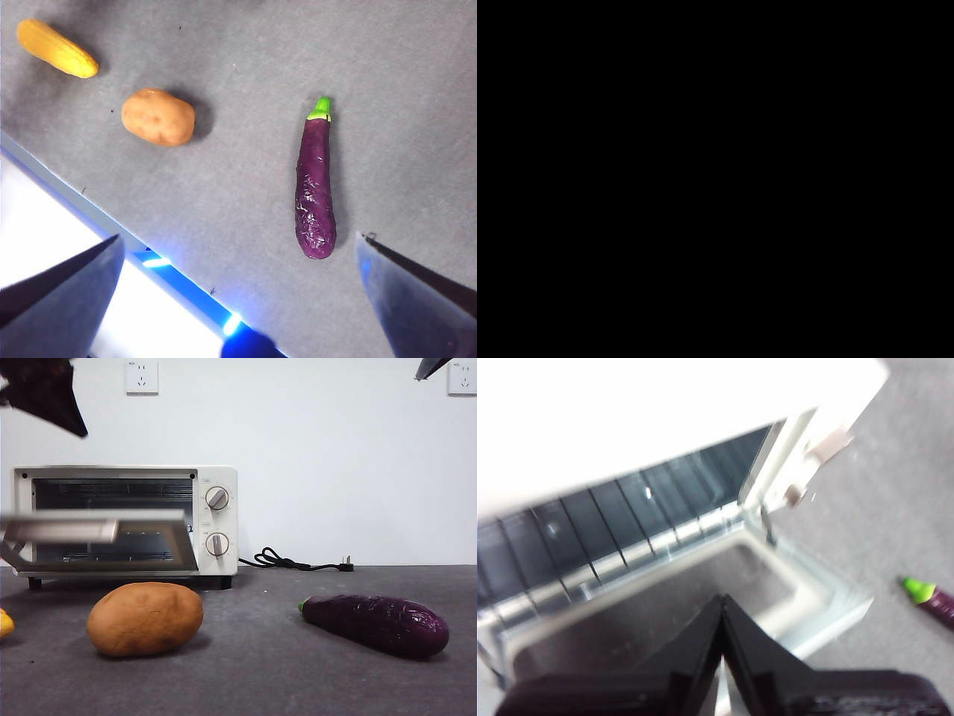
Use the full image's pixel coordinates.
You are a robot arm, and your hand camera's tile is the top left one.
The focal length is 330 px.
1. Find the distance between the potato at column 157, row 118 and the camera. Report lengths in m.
~0.37 meters
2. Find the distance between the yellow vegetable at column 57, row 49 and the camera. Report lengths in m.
~0.43 meters
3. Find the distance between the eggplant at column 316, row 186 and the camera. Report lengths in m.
~0.34 meters
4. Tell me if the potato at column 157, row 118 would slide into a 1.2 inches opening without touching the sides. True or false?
False
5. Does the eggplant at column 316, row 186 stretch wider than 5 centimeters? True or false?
False
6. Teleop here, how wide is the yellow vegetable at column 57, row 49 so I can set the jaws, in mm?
~42 millimeters
